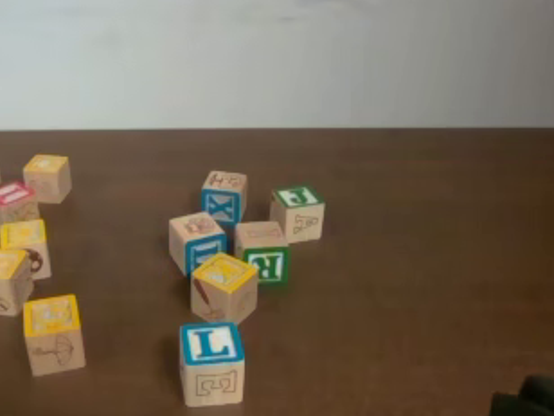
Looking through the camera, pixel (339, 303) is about 39.7 cm away.
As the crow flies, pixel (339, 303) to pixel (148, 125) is 32.4 cm.
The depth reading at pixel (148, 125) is 62.2 cm.
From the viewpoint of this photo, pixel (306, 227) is 45.8 cm away.
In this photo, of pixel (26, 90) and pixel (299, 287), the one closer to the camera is pixel (299, 287).
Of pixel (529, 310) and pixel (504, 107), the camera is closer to pixel (529, 310).
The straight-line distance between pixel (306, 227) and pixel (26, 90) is 34.2 cm.
